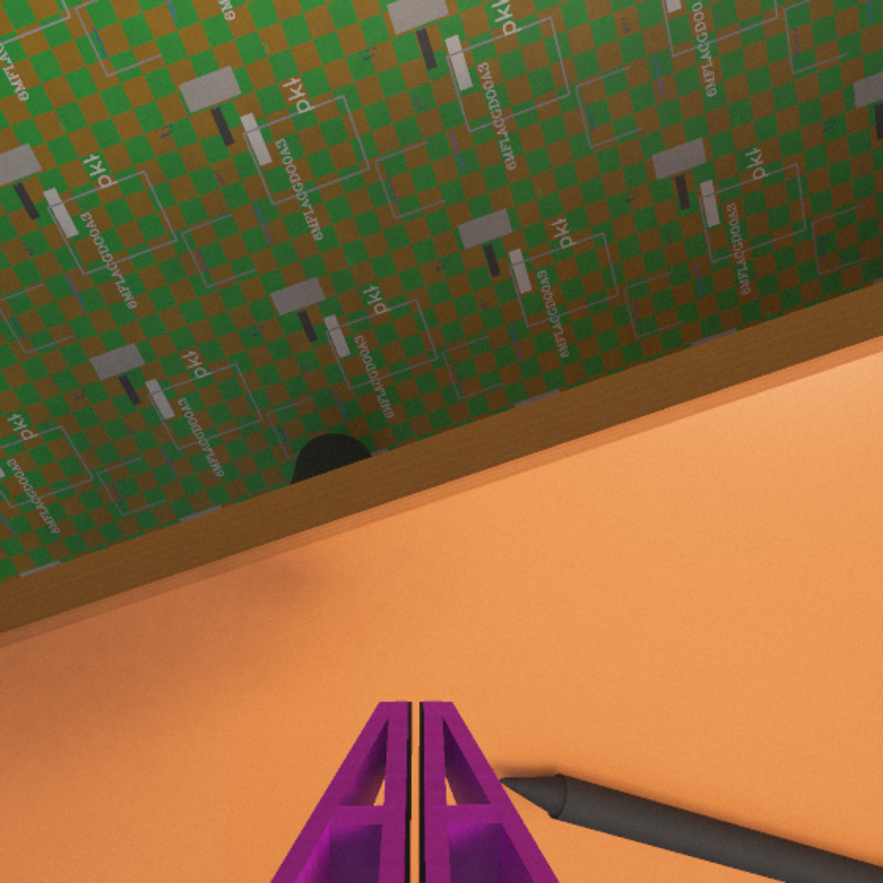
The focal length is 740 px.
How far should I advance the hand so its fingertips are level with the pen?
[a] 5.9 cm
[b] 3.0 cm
b

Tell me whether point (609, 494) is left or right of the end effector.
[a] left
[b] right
b

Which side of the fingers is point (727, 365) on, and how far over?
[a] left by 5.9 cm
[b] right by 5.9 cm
b

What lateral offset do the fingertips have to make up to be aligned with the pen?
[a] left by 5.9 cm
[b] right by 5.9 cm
b

